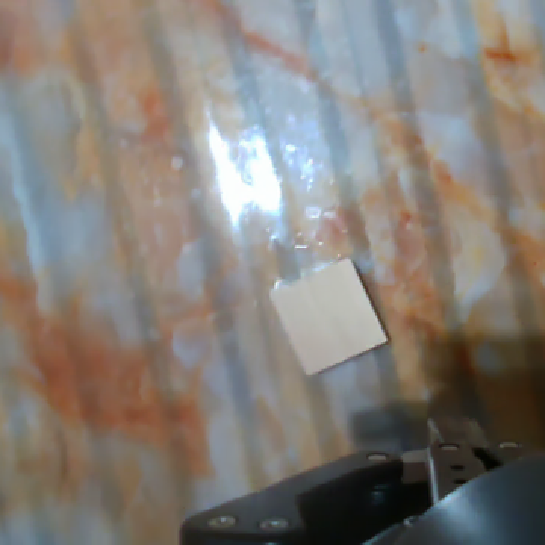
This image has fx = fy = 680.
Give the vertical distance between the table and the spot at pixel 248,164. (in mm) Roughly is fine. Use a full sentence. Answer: The spot at pixel 248,164 is 0 millimetres above the table.
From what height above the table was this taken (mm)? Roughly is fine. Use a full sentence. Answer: The camera is 414 millimetres above the table.
